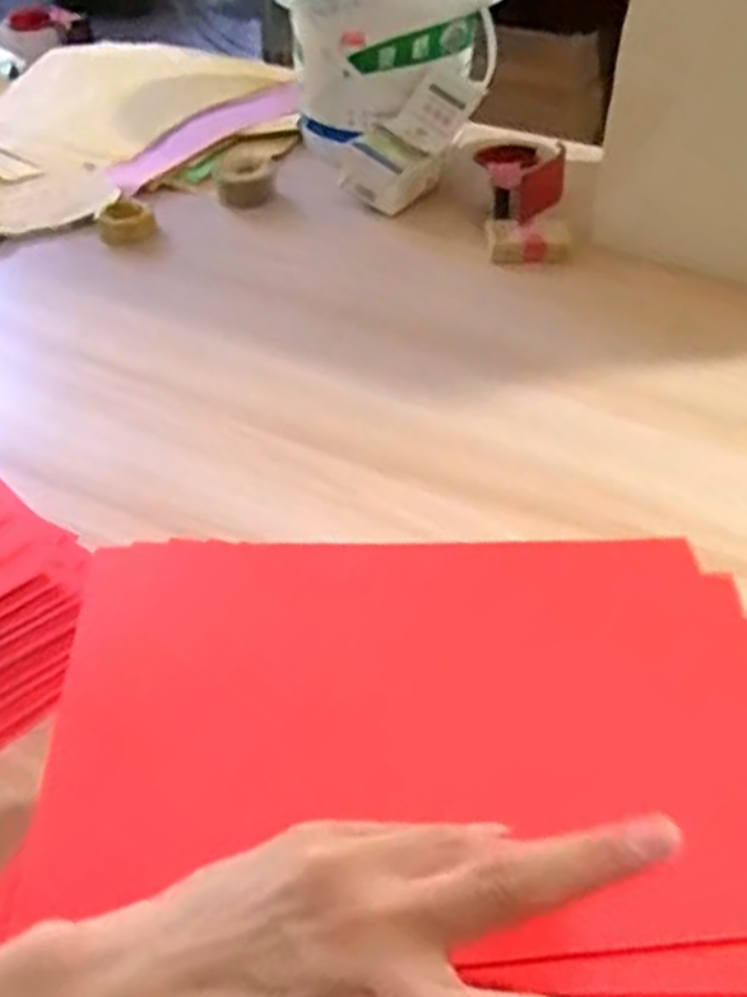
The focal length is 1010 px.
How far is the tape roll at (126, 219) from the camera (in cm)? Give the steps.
Edges: (95, 222), (156, 222)
True size ≈ 6.9 cm
Size in the image = 156 - 95 = 61 px
Distance = focal length · true size / size in the image = 1010 · 6.9 / 61 = 114.2 cm
